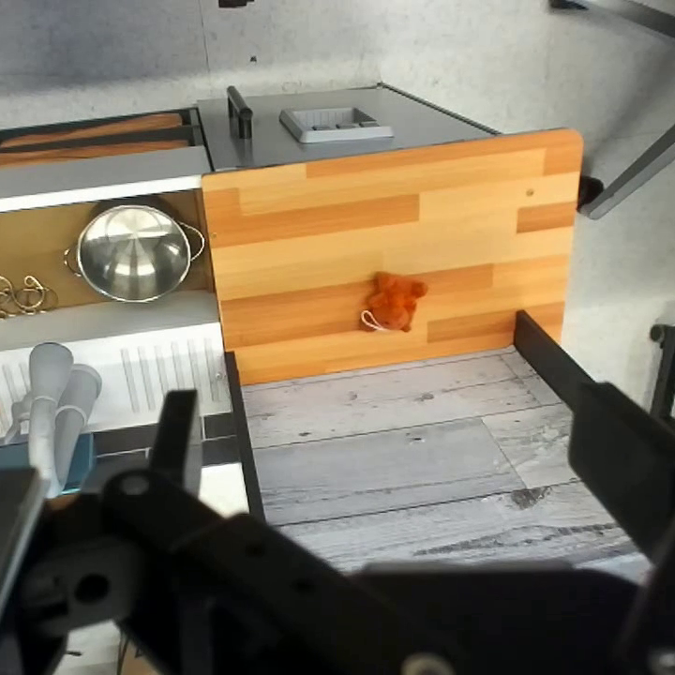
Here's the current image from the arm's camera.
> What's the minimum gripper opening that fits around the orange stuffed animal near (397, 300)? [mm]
I'd estimate 54 mm.
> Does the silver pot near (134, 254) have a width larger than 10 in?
Nope.
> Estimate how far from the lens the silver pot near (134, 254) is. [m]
That's 0.746 m.
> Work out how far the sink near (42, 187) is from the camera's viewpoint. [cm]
70.8 cm.
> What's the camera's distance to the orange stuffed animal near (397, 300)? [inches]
Roughly 29.1 in.
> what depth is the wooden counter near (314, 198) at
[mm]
Roughly 693 mm.
